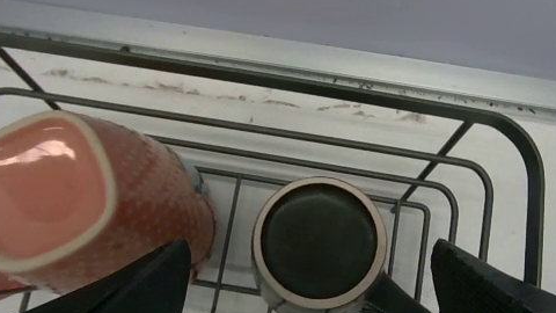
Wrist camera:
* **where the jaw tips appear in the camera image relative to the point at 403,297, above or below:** above
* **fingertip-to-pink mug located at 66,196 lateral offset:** left by 0.080 meters
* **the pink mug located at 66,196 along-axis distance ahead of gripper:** 0.012 meters
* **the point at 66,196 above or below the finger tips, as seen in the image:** above
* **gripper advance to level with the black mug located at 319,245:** 0.011 meters
